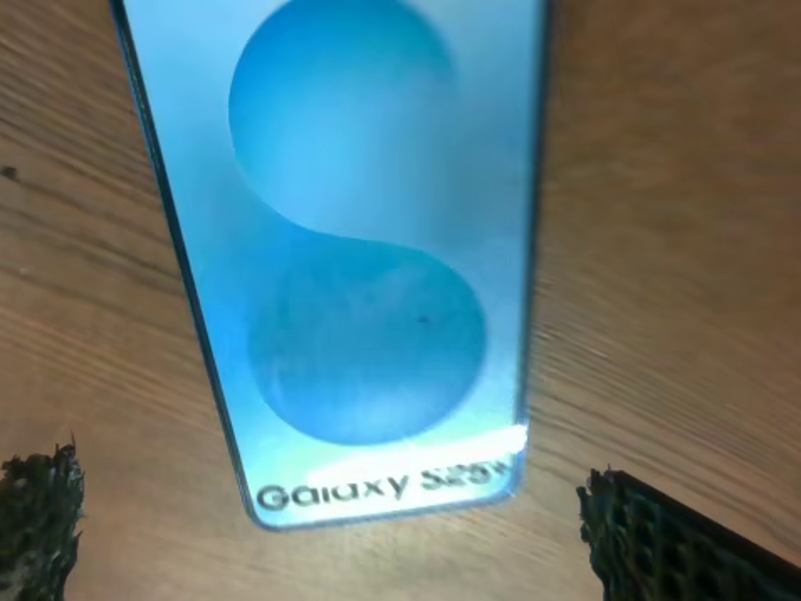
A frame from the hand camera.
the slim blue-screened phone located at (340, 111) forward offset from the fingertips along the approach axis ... 0.039 meters
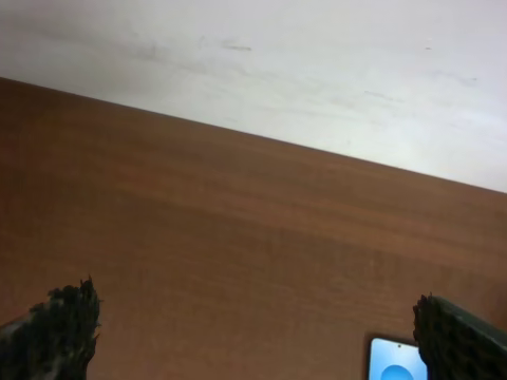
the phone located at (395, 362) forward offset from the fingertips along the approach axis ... 0.221 meters
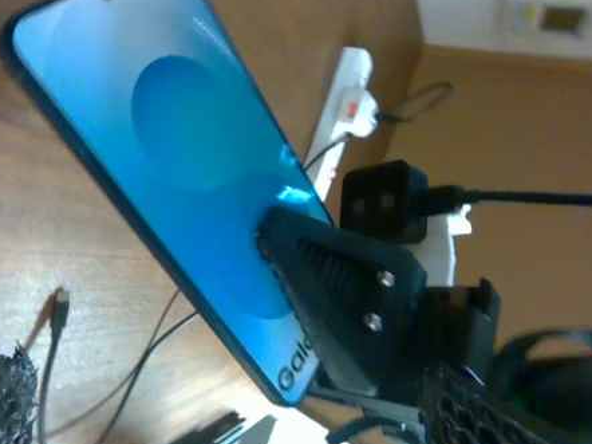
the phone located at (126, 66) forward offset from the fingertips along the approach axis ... 0.065 meters
